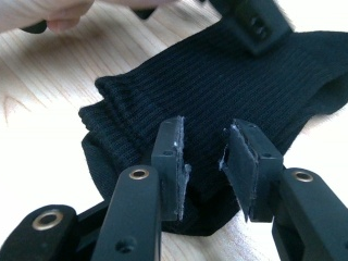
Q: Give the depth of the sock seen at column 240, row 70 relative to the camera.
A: 12.5 cm
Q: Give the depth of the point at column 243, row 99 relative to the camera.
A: 11.4 cm
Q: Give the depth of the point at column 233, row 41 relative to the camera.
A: 13.7 cm
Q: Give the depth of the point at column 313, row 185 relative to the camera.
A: 6.1 cm
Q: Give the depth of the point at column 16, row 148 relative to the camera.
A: 12.9 cm
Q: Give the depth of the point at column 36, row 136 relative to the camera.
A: 13.2 cm
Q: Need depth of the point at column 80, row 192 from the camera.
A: 11.3 cm
